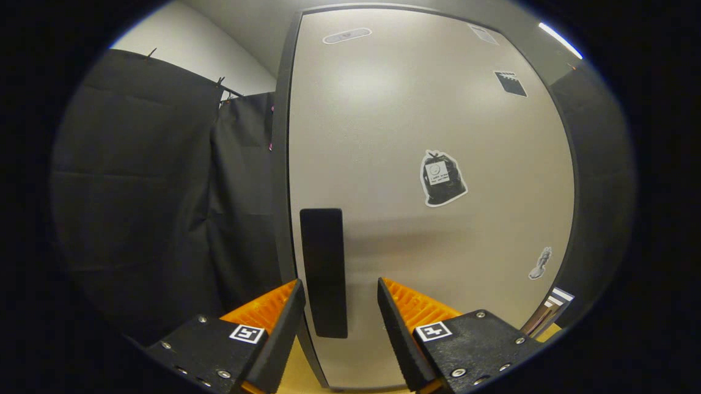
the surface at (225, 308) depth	690 millimetres
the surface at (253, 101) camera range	981 millimetres
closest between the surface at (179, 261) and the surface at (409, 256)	the surface at (409, 256)
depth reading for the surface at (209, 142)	842 millimetres
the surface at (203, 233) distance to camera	723 millimetres
